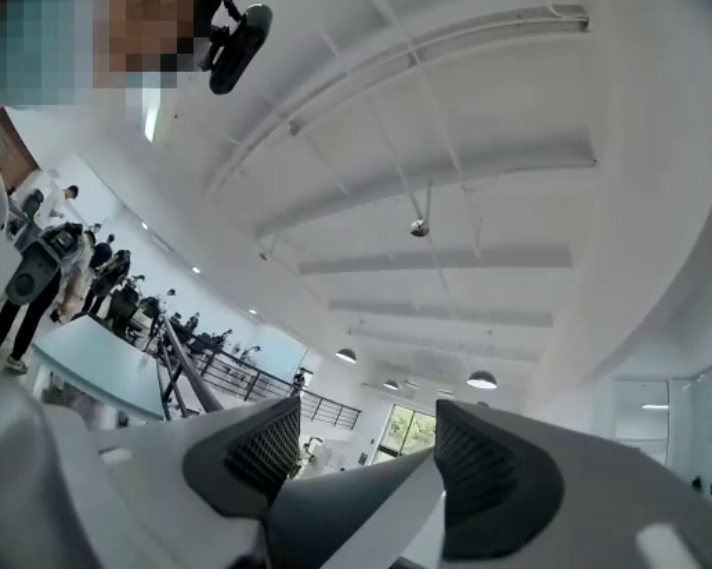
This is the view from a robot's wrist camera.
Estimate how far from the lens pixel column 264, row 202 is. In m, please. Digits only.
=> 3.83
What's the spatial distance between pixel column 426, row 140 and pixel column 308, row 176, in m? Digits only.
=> 1.79
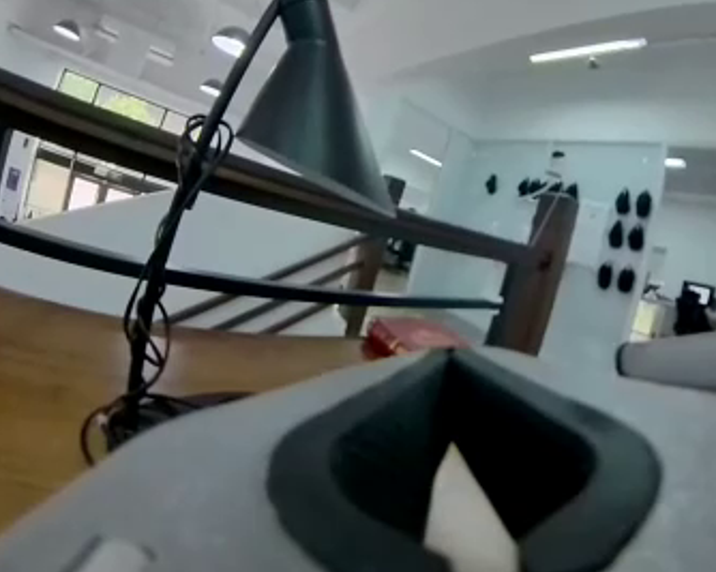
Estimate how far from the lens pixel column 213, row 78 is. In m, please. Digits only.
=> 5.90
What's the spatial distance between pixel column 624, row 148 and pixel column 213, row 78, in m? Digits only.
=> 7.57
